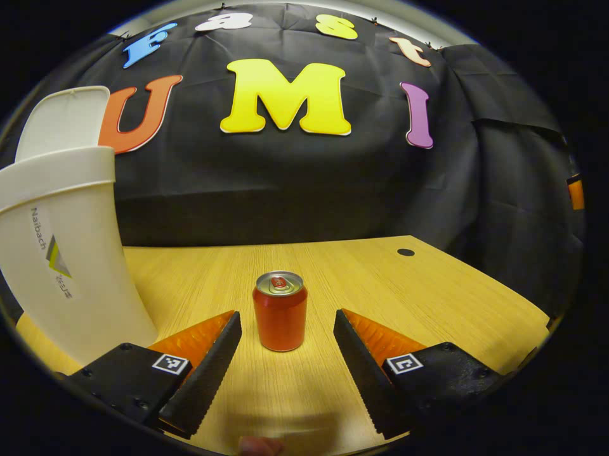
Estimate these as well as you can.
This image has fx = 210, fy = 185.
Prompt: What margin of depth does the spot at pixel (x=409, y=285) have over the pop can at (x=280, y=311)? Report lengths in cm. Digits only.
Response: 17.8

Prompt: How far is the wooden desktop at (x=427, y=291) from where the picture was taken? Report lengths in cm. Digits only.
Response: 34.9

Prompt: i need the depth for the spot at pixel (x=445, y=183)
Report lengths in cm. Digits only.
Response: 66.4

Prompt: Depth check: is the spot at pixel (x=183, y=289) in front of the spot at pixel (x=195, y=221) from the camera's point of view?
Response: yes

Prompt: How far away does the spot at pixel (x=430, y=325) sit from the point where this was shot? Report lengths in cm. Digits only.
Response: 24.9

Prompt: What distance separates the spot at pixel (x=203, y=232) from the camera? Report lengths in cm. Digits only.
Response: 51.7

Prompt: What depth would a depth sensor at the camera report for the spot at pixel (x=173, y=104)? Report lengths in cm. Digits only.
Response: 37.6

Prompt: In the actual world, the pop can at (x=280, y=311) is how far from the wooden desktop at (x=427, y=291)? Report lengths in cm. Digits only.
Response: 32.5

